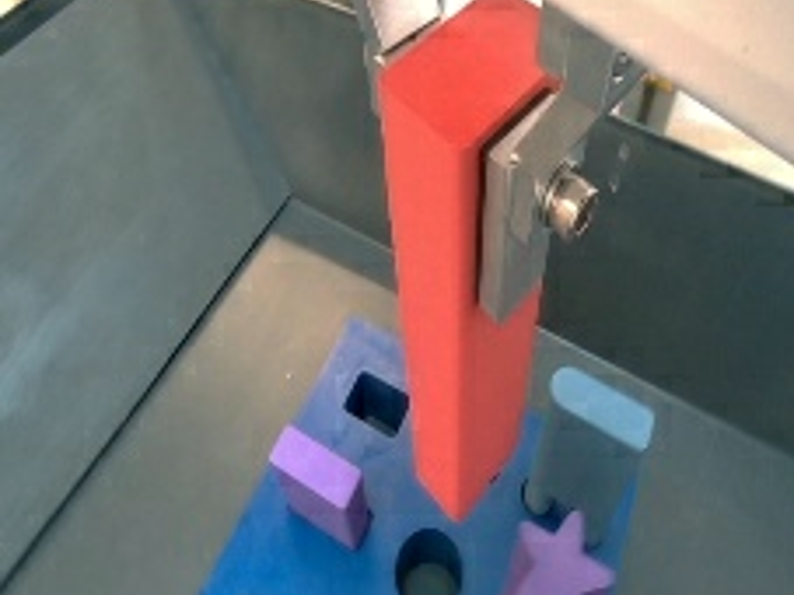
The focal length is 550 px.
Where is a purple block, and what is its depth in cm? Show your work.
Position in the image: (323, 488)
Edges: (271, 455), (369, 517)
Span in pixels = sqrt((369 - 271)**2 + (517 - 455)**2) = 116 px
True span ~ 6.6 cm
Distance from the camera = focal length * true span / span in pixels = 550 * 6.6 / 116 = 31.3 cm
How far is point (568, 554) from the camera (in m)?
0.24
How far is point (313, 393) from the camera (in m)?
0.40
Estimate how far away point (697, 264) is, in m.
0.40
